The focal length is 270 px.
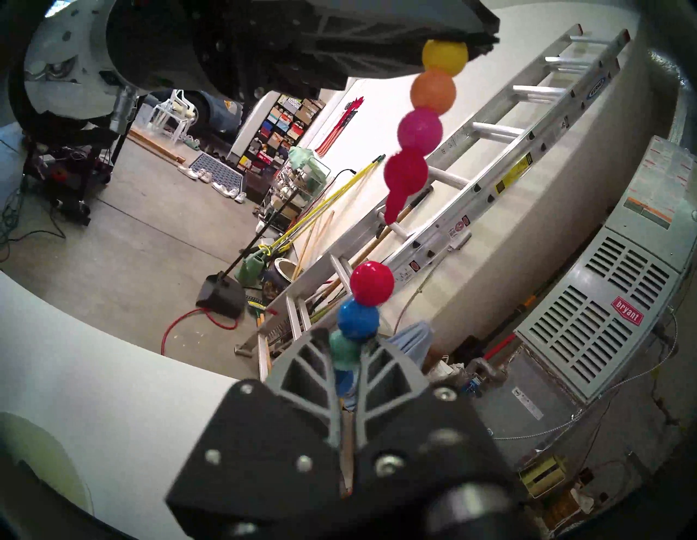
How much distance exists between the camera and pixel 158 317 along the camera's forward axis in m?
1.350

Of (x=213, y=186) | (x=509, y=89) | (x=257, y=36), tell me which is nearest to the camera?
(x=257, y=36)

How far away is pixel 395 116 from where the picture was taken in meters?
2.314

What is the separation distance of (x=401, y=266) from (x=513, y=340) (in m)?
0.769

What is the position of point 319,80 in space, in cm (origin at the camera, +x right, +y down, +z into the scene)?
(-1.3, -9.4, 12.7)

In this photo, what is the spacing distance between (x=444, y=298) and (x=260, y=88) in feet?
3.916

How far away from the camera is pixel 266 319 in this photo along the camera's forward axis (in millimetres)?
1437

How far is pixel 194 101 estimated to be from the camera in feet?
14.298

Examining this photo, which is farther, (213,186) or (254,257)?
(213,186)

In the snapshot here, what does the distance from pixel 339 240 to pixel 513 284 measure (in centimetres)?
88.4

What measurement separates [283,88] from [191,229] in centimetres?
249.1

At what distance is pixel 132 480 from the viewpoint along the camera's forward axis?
18.2cm

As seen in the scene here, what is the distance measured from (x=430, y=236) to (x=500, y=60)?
156.3cm

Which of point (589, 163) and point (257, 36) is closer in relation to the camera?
point (257, 36)

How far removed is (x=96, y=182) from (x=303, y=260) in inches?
71.64

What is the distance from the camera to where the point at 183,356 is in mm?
1275

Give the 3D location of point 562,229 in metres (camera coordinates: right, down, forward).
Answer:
(1.066, -0.170, 1.161)

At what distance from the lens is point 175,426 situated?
25.9cm

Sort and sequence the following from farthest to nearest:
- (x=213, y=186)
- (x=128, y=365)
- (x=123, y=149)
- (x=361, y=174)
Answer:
1. (x=213, y=186)
2. (x=123, y=149)
3. (x=361, y=174)
4. (x=128, y=365)

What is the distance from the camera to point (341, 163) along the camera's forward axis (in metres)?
2.802

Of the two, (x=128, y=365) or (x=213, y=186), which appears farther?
(x=213, y=186)

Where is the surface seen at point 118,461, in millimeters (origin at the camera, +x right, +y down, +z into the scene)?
(-212, 185, 186)

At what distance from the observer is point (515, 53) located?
140.8cm
